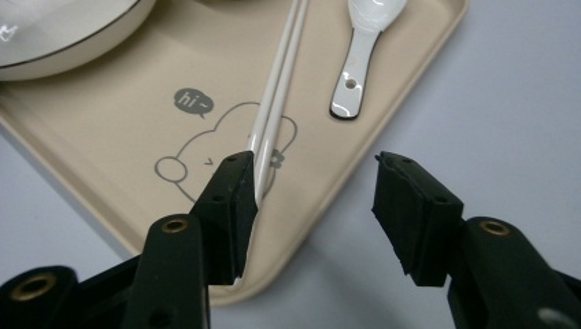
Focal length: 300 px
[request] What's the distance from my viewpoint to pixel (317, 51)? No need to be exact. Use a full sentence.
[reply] The camera sees pixel (317, 51) at a depth of 206 mm.
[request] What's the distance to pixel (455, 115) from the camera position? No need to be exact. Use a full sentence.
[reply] From where the picture was taken, pixel (455, 115) is about 169 mm away.
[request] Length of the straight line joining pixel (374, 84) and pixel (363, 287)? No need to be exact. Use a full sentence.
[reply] The distance separating pixel (374, 84) and pixel (363, 287) is roughly 119 mm.
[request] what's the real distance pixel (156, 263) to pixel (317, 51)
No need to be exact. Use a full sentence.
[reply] The segment joining pixel (156, 263) and pixel (317, 51) has a length of 182 mm.
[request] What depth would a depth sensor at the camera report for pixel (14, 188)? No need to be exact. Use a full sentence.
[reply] Relative to the camera, pixel (14, 188) sits at a depth of 177 mm.
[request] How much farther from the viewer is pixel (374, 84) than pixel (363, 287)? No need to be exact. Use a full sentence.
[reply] The depth gap between pixel (363, 287) and the farther pixel (374, 84) is 56 mm.
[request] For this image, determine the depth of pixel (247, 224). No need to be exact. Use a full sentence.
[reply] Pixel (247, 224) has a depth from the camera of 89 mm.
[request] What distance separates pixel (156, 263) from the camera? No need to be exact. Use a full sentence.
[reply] From the viewpoint of this photo, pixel (156, 263) is 58 mm away.
